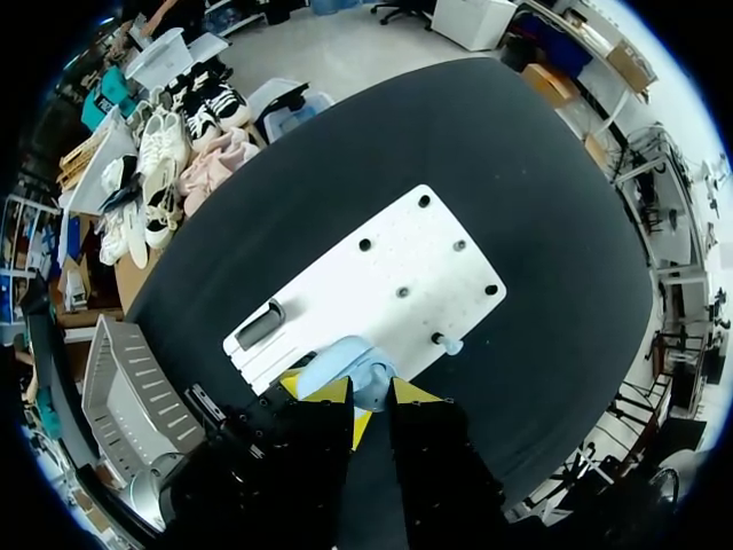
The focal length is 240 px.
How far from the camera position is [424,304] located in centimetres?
24.3

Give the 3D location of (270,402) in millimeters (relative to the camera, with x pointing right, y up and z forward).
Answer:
(-61, -69, 125)

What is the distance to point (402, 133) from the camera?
0.261m

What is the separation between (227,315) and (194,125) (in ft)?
2.122

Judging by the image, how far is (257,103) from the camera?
3.360ft

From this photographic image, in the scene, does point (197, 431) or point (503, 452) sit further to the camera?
point (503, 452)

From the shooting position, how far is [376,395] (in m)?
0.109

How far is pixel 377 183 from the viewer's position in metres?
0.257

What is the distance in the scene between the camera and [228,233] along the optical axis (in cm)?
25.3

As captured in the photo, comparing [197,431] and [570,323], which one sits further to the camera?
[570,323]

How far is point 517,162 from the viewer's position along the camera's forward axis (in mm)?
262

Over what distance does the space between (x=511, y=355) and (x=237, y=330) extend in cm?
32.6

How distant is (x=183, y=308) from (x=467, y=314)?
35.1 cm

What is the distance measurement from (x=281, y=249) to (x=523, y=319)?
0.299 meters

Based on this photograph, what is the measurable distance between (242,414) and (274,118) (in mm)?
1142

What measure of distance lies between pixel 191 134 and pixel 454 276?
0.784 metres

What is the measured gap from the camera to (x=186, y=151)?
0.477 m

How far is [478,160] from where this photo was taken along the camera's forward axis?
261mm

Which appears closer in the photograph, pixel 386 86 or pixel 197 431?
pixel 197 431

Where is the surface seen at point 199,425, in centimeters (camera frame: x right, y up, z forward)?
(-24.4, -19.7, 23.7)

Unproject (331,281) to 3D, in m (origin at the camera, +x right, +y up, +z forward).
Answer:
(-0.041, 0.006, 0.243)
